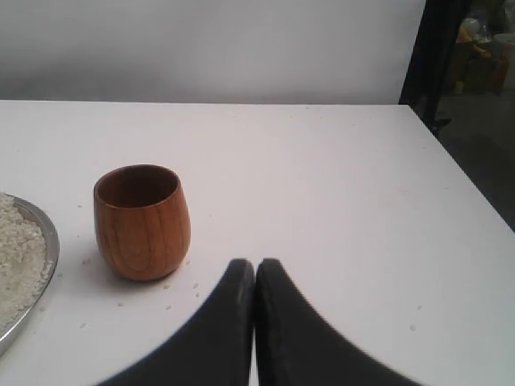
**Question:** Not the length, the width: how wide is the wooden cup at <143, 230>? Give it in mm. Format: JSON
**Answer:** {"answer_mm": 72}

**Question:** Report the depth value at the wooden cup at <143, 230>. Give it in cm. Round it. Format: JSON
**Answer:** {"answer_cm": 33}

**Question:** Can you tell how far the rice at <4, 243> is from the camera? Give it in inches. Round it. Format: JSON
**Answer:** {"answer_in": 15}

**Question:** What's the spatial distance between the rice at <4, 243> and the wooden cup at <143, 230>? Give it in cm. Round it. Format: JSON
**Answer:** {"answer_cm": 13}

